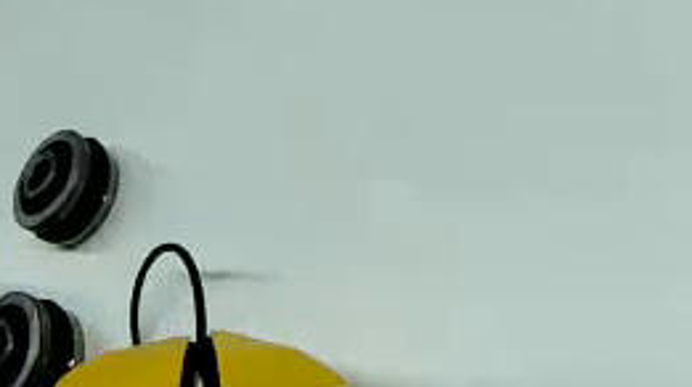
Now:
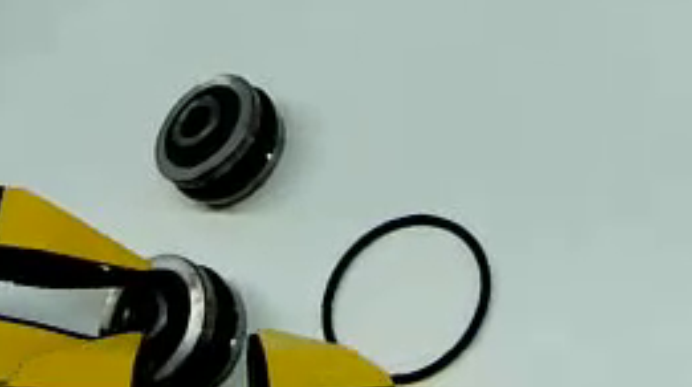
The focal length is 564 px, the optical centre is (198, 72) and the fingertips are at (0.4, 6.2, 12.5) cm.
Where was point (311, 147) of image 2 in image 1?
[145, 186]
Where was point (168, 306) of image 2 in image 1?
[13, 336]
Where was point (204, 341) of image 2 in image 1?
[39, 367]
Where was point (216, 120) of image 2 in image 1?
[53, 172]
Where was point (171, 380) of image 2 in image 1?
out of view
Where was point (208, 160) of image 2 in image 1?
[48, 207]
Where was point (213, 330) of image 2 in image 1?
[49, 356]
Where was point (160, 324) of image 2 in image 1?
[7, 352]
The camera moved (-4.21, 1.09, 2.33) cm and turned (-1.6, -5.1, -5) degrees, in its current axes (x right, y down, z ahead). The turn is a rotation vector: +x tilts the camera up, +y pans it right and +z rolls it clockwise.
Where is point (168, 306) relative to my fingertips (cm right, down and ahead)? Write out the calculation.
In image 1: (13, 336)
Lens distortion: too large to triangulate
Depth ≈ 14.1 cm
Right of the camera ≈ -0.8 cm
Down from the camera ≈ 6.2 cm
Offset = (right, down, depth) - fingertips = (-0.8, 6.2, 14.1) - (0.4, 6.2, 12.5) = (-1.2, 0.0, 1.6) cm
Would the fingertips close on that exact spot? no
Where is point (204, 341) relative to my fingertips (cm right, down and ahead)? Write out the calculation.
In image 1: (39, 367)
Lens distortion: too large to triangulate
Depth ≈ 13.3 cm
Right of the camera ≈ 0.2 cm
Down from the camera ≈ 6.9 cm
Offset = (right, down, depth) - fingertips = (0.2, 6.9, 13.3) - (0.4, 6.2, 12.5) = (-0.2, 0.7, 0.8) cm
Would the fingertips close on that exact spot? maybe
